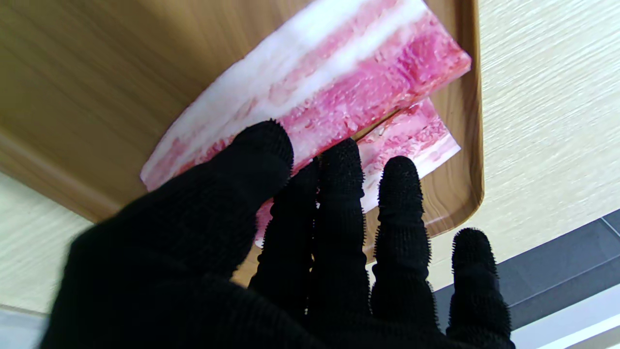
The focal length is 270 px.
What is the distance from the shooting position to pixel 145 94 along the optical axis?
0.118m

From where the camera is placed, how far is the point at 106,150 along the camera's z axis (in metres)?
0.132

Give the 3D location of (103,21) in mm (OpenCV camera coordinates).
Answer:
(-80, -58, 98)

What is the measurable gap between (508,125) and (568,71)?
4.2cm

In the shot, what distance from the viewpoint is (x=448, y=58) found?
0.112 metres

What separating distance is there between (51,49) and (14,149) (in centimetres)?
5.8

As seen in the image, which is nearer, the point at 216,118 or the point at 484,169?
the point at 216,118

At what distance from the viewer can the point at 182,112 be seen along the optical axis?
127mm

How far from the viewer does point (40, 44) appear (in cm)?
9.9

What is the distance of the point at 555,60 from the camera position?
0.151 meters

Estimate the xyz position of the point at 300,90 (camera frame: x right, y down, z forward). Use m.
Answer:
(-0.007, -0.039, 0.120)

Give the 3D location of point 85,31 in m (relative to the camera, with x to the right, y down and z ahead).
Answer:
(-0.088, -0.055, 0.099)

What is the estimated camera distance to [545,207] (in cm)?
25.7

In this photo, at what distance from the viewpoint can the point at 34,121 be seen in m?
0.116

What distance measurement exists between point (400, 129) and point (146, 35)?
130mm

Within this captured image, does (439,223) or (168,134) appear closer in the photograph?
(168,134)

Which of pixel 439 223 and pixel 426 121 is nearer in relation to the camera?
pixel 426 121

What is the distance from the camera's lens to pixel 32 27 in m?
0.095

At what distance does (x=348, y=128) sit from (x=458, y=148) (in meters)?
0.098

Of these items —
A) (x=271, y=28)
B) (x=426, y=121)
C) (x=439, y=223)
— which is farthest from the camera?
(x=439, y=223)

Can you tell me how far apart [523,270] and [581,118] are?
0.756ft

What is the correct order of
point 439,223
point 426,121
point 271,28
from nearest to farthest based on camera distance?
point 271,28
point 426,121
point 439,223

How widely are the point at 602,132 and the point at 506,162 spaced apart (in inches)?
3.16
